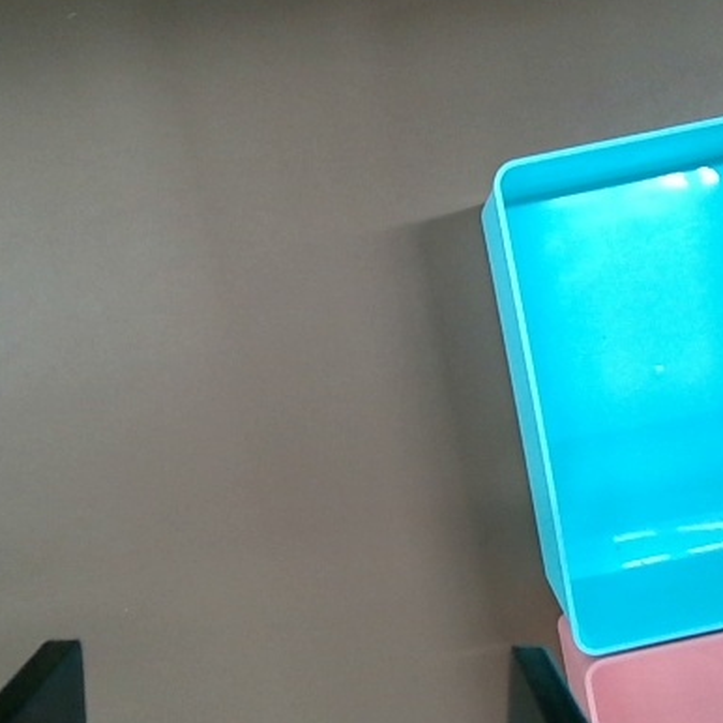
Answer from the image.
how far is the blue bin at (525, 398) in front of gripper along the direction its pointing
33.1 centimetres or so.
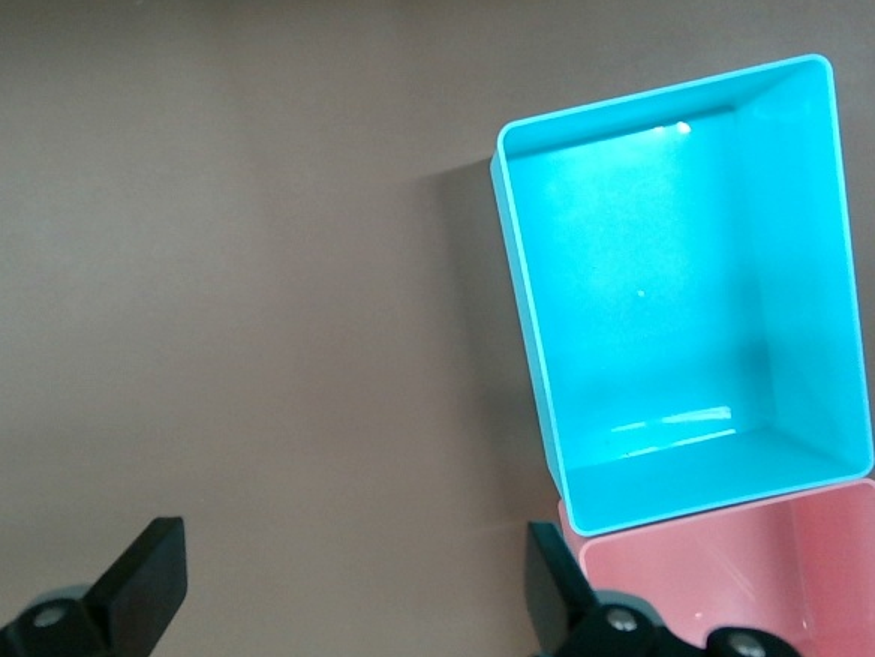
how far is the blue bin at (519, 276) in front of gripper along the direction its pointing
31.0 centimetres or so.
